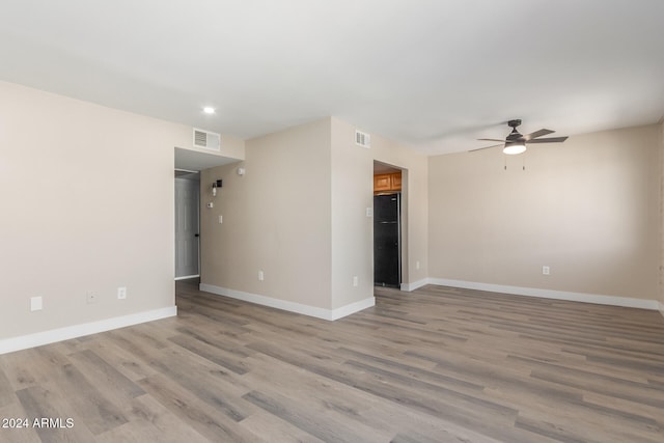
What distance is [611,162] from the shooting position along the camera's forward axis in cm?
462

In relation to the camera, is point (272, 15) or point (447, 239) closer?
point (272, 15)

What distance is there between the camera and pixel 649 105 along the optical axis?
362cm

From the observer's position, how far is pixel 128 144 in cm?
377

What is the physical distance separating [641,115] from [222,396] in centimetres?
544

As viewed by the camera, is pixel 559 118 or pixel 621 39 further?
pixel 559 118

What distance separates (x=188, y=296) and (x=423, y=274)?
4177 mm

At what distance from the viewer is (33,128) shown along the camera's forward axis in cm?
313

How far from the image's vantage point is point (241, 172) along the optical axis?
5.05 meters

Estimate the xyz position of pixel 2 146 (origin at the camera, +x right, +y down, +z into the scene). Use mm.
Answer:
(-2993, -679, 2969)

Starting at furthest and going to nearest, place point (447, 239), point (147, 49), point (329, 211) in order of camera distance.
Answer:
point (447, 239) → point (329, 211) → point (147, 49)

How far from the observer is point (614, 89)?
125 inches

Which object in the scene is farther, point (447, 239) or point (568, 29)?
point (447, 239)

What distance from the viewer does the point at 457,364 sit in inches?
106

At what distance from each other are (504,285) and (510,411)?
3.95m

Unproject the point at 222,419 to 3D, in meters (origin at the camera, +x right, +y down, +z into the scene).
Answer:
(-0.65, 1.18, 1.94)

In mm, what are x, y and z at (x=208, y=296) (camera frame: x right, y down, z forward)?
(-2006, 1208, 5285)

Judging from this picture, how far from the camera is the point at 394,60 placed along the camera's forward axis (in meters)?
2.61

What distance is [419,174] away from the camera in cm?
607

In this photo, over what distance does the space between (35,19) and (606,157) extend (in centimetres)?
634

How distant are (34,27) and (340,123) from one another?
9.36ft

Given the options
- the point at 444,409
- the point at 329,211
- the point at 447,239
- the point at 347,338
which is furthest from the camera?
the point at 447,239

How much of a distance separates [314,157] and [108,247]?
256 centimetres
